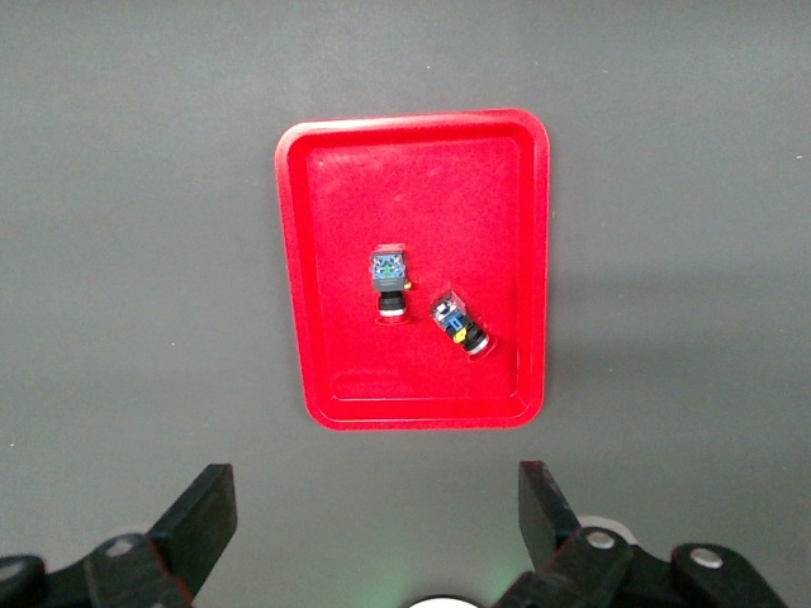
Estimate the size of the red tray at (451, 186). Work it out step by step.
Actual size ≈ 32.9 cm
Edge pixels: (411, 117), (415, 427)
Size in the image = √((415 − 411)² + (427 − 117)²) = 310 px
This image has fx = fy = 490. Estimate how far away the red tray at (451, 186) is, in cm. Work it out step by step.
Depth = focal length × actual size ÷ size in the image = 490 × 32.9 ÷ 310 = 52.0 cm
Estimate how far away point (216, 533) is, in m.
0.14
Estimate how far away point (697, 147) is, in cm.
47.8
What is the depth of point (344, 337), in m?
0.56
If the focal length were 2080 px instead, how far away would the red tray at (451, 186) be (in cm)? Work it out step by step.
Depth = focal length × actual size ÷ size in the image = 2080 × 32.9 ÷ 310 = 220.7 cm
